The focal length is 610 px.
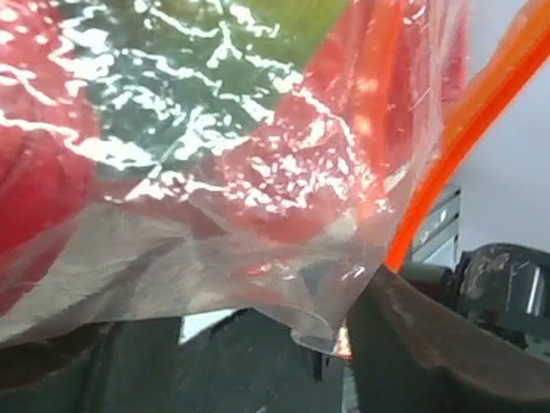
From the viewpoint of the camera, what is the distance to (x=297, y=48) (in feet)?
0.27

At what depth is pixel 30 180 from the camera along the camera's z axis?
71 millimetres

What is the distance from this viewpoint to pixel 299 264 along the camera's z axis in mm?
103

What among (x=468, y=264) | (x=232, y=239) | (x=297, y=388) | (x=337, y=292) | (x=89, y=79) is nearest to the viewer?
(x=89, y=79)

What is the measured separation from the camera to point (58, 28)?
2.69 inches

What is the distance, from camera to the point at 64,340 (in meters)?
0.09

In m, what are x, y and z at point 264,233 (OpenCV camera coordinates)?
(-0.002, 0.004, 0.092)

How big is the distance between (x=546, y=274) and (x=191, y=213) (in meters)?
0.39

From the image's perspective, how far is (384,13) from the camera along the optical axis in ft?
0.29

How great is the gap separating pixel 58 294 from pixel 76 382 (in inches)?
0.69

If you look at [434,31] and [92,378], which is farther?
[434,31]

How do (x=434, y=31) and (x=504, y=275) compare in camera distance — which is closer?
(x=434, y=31)

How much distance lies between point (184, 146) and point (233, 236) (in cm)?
1.8

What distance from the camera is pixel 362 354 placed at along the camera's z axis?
12.0cm

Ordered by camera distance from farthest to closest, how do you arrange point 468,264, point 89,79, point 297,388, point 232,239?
point 468,264 > point 297,388 > point 232,239 > point 89,79

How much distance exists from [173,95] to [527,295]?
385 millimetres

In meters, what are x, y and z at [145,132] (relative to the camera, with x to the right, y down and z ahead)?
(-0.016, -0.009, 0.077)

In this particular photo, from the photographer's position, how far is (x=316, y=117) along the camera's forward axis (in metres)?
0.09

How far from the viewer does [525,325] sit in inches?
15.65

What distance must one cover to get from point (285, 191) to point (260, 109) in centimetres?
1.3

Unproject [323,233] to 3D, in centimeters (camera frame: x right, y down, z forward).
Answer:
(0.8, 0.4, 9.8)

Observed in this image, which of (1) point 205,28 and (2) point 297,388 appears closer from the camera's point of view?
(1) point 205,28

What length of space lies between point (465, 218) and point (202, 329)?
0.53 meters
